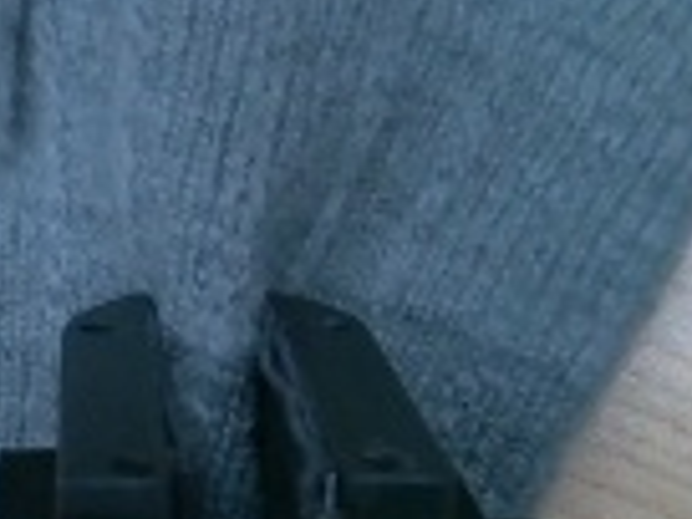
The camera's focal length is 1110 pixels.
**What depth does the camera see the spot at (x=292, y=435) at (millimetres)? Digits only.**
81

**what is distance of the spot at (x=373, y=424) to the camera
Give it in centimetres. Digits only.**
8.0

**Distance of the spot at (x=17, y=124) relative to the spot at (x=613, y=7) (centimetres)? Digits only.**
5.4

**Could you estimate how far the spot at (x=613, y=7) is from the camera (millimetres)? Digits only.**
103

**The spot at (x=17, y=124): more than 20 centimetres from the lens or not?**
Nope

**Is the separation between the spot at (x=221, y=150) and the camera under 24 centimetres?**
Yep

